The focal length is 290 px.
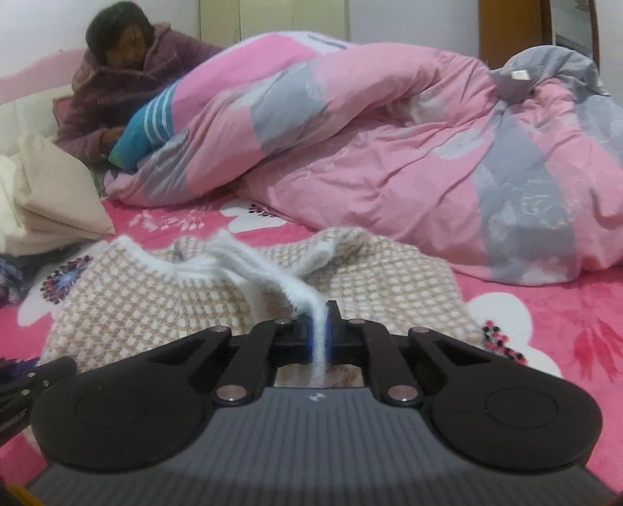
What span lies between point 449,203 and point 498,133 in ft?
0.711

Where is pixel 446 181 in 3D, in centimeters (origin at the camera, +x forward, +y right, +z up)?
(39.0, 19.6, 9.1)

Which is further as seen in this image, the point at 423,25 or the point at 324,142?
the point at 423,25

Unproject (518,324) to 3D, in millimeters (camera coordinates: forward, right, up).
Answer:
(274, 247, -99)

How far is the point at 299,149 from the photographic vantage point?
1.674 feet

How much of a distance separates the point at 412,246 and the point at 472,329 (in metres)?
0.145

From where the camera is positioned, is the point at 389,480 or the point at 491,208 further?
the point at 491,208

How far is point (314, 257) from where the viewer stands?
279 mm

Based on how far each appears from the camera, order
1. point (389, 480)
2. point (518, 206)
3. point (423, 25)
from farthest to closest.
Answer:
point (423, 25), point (518, 206), point (389, 480)

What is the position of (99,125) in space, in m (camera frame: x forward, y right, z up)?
(0.638, -0.649, 0.352)

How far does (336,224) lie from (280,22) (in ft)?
5.996

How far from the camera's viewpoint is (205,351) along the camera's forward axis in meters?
0.073

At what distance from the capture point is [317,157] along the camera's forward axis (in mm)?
508

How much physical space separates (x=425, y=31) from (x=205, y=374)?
2.426 metres

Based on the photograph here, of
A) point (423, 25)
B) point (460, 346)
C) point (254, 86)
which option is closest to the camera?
point (460, 346)

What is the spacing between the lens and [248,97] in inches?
18.46

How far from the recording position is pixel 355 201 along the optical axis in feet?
1.405

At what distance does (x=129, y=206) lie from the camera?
1.950 feet

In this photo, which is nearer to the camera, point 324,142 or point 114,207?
point 324,142

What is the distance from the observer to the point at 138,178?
0.523 meters

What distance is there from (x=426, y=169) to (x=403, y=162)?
0.043 m

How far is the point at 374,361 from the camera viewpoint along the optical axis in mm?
70

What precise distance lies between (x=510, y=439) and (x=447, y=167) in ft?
1.449
